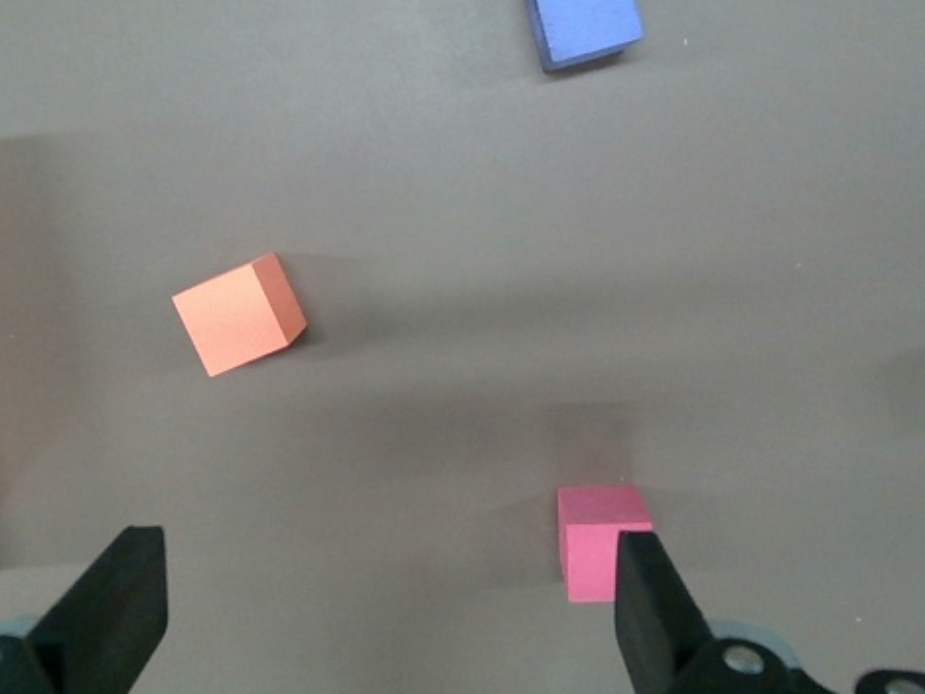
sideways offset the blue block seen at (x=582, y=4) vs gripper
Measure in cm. 9.6cm to the right.
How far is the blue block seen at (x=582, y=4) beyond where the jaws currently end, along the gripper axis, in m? 0.322m.
